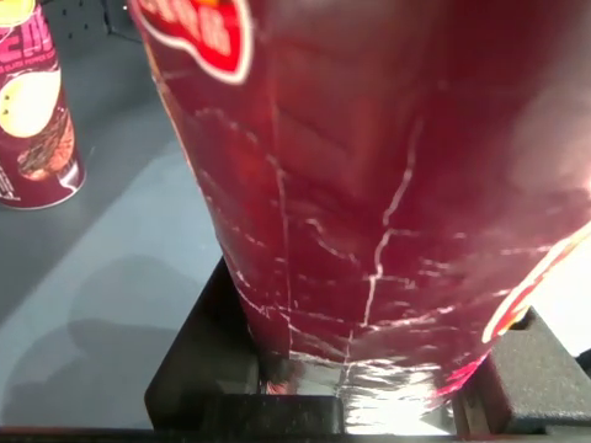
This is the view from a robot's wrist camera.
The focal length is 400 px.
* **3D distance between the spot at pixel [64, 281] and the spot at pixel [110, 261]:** 31 millimetres
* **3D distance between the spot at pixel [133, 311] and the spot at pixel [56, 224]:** 97 millimetres
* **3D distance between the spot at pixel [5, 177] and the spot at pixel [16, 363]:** 124 millimetres
